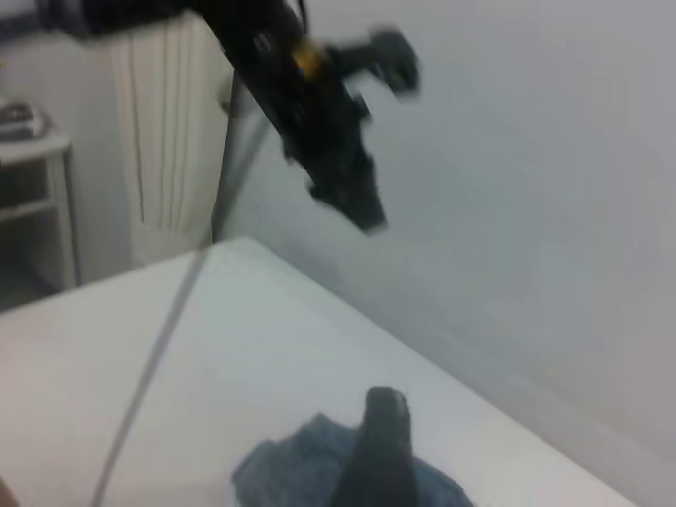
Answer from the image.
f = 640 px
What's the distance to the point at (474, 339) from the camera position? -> approximately 3.5 feet
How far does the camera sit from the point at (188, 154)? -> approximately 4.1 feet
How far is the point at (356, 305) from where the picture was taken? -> approximately 4.1 feet
